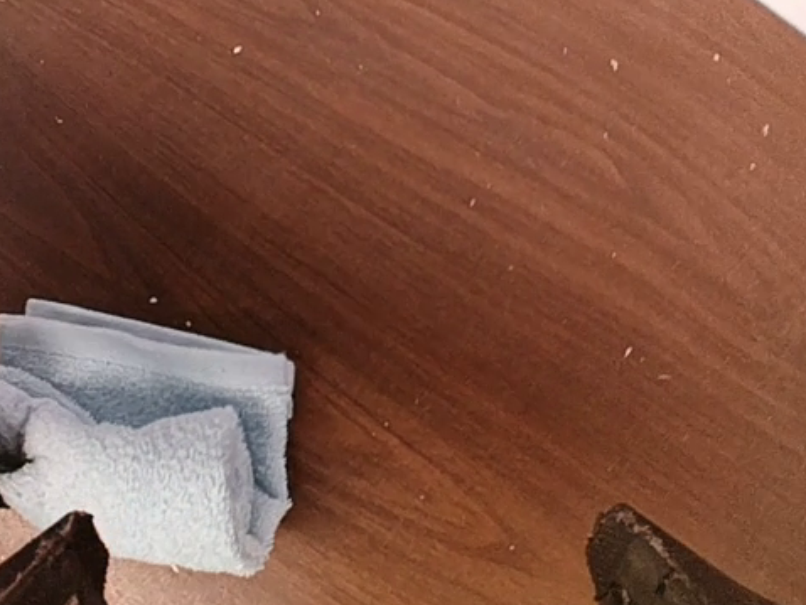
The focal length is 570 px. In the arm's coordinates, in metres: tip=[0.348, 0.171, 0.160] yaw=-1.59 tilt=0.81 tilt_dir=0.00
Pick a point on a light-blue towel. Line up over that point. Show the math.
Light-blue towel: pixel (150, 427)
Going straight down, the gripper lands at: (356, 506)
Offset right in the picture ~ -0.074 m
Offset up in the picture ~ 0.030 m
Picture right, in the arm's axes = (cos(yaw), sin(yaw)) = (cos(-1.59), sin(-1.59)) = (-0.019, -1.000)
Picture up, in the arm's axes = (-sin(yaw), cos(yaw)) = (1.000, -0.019)
Move = offset right * picture right + offset up * picture up = -0.074 * (-0.019, -1.000) + 0.030 * (1.000, -0.019) = (0.031, 0.073) m
Target = tip + move = (0.348, 0.171) + (0.031, 0.073) = (0.379, 0.244) m
Length of the move = sqrt(0.031**2 + 0.073**2) = 0.079 m
Already lined up (within 0.02 m)? 0.079 >= 0.02, so no
